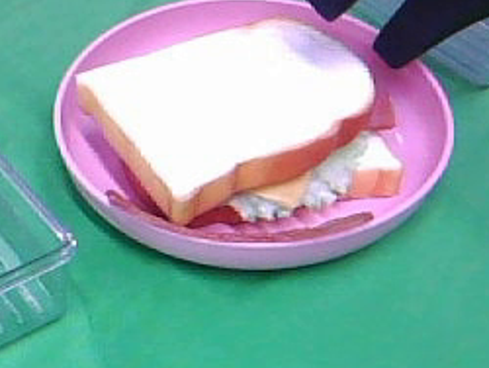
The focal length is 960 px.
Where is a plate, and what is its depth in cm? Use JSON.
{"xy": [341, 228], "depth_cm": 46.8}
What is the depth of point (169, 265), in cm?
48.6
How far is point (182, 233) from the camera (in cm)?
46.0
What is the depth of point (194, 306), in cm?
46.9
